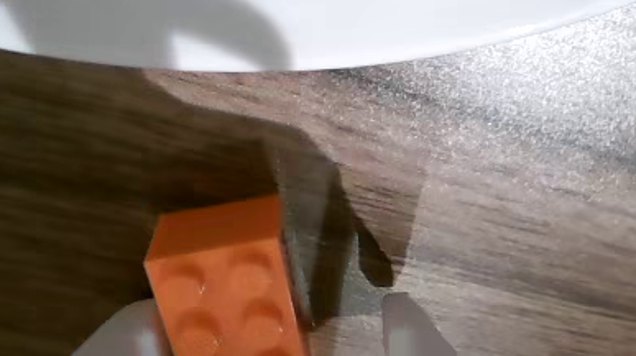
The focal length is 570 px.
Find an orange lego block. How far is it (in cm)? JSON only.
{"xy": [217, 274], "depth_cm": 8.1}
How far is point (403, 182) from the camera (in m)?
0.095
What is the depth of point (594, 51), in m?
0.090
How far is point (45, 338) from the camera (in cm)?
9.7
